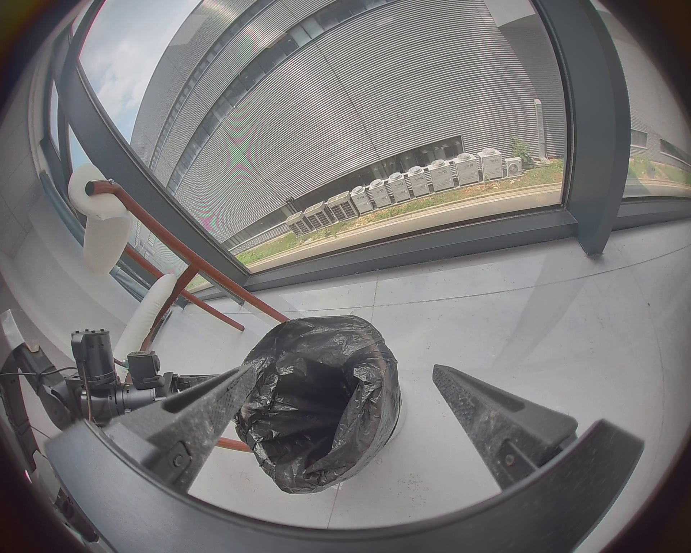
Quick one: depth of the surface at (x=352, y=252)? I need it in centimetres. Tell me briefly. Roughly 66.8 cm.
how far is the surface at (x=248, y=234) from the surface at (x=352, y=252) in real life
I need it in centimetres. Tell me briefly. Straight line: 47.4 cm.
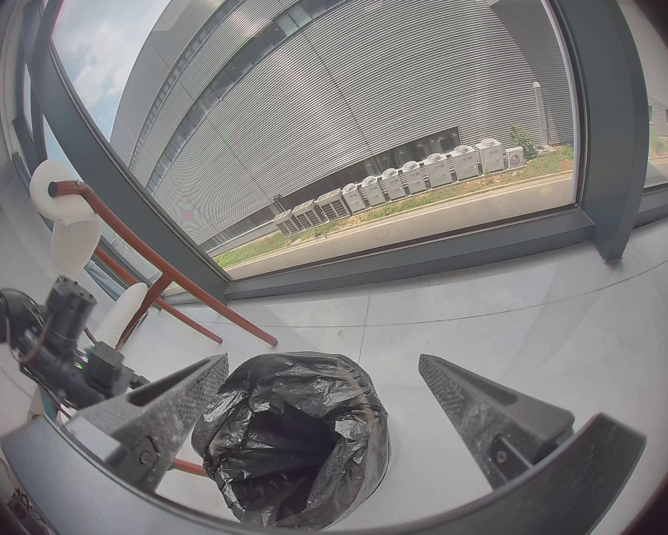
Quick one: depth of the surface at (x=255, y=197)? I need it in centimetres. Tell me briefly. Roughly 56.5 cm.
how far is the surface at (x=296, y=337) from the surface at (x=481, y=189) in real life
I need it in centimetres. Tell me briefly. Straight line: 64.7 cm.
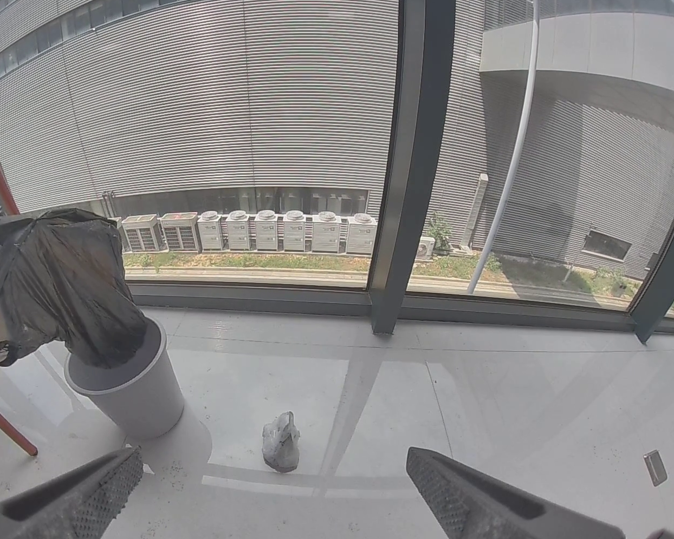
Quick one: depth of the surface at (x=384, y=132)? I need it in centimetres. Tell me briefly. Roughly 75.4 cm.
how far is the surface at (x=430, y=311) from the surface at (x=156, y=182) in real life
I need it in centimetres. Tell me briefly. Straight line: 99.4 cm.
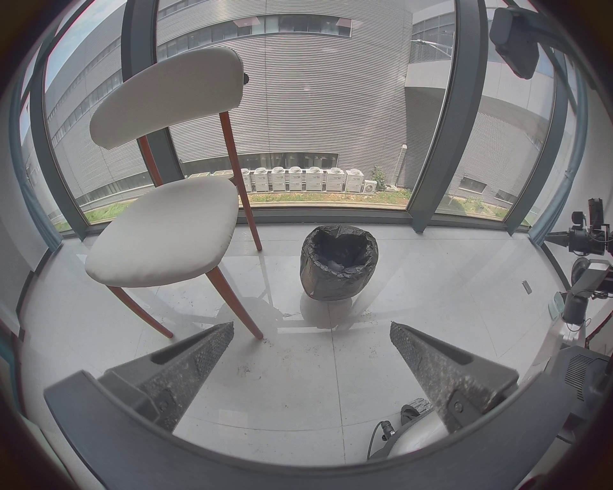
Quick one: depth of the surface at (x=335, y=103)? I need it in centimetres. Tell me briefly. Roughly 59.0 cm.
how far is the surface at (x=441, y=298) from the surface at (x=229, y=200) in real life
I need it in centimetres. Tell me briefly. Straight line: 93.8 cm.
